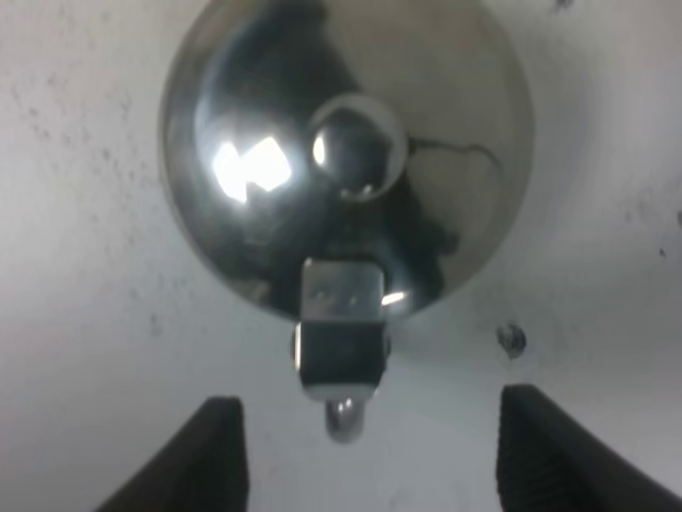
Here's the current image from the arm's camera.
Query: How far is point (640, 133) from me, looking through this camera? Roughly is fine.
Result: 22 centimetres
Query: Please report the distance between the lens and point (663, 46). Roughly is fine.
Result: 21 centimetres
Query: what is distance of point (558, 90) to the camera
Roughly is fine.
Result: 21 centimetres
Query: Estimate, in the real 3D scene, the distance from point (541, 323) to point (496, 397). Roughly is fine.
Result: 3 centimetres
